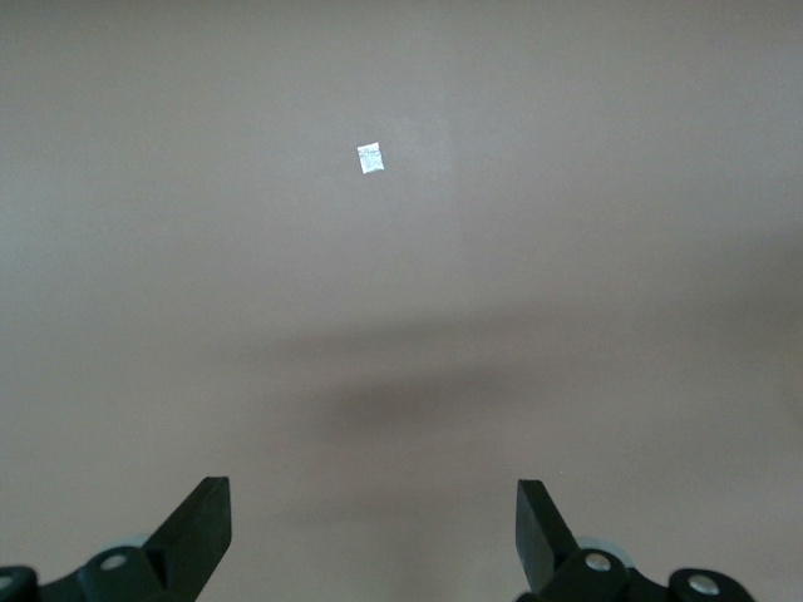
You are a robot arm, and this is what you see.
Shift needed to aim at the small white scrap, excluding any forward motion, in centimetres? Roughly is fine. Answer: Move the gripper 3 centimetres to the left and 20 centimetres up.
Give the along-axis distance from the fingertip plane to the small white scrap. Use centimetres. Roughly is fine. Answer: 39 centimetres forward.
